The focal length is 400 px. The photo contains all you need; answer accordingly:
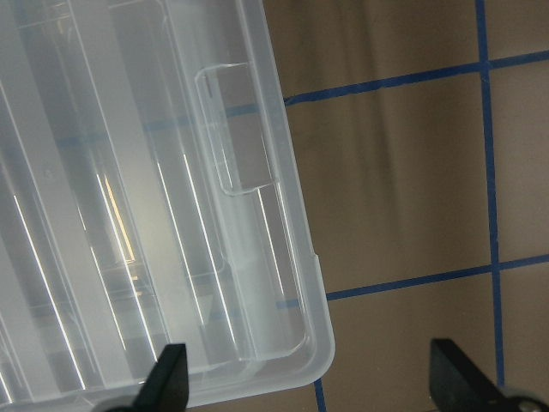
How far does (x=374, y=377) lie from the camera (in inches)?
20.62

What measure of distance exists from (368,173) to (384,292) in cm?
15.1

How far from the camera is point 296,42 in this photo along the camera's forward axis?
0.429 m

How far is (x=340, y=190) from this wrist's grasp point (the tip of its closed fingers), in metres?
0.322

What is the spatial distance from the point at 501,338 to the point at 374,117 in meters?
0.333

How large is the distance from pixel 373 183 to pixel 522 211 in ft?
0.609

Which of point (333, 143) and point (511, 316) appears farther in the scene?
point (511, 316)

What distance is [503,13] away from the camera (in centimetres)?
42.7

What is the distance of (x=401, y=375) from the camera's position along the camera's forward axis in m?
0.524

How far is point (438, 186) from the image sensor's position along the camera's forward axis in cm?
46.8

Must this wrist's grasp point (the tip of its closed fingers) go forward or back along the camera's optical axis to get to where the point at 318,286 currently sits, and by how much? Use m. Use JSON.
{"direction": "forward", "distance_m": 0.140}

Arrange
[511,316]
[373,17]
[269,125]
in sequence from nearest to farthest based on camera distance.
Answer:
[269,125] < [373,17] < [511,316]

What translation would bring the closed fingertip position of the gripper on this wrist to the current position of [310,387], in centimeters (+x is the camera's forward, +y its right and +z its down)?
(36.4, 3.3, 18.1)

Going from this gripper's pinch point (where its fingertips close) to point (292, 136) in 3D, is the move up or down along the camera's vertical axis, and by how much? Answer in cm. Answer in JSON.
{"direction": "up", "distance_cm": 13.6}

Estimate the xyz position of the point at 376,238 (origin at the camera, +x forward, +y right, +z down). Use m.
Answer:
(0.480, 0.120, 0.039)

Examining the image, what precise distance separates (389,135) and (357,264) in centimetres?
15.9

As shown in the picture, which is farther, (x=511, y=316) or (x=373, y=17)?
(x=511, y=316)

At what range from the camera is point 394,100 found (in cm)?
44.5

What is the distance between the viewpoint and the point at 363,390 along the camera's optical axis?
528 mm

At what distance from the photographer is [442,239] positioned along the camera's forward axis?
0.483 m

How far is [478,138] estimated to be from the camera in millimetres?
456

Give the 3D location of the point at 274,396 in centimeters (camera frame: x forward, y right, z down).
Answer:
(52.7, -0.2, 25.2)

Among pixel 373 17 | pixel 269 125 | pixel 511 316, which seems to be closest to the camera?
pixel 269 125

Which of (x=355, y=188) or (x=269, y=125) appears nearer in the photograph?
(x=269, y=125)

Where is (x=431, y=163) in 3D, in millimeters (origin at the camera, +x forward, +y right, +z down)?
(462, 179, -49)

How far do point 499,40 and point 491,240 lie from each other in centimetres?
22.9

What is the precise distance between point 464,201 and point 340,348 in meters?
0.239
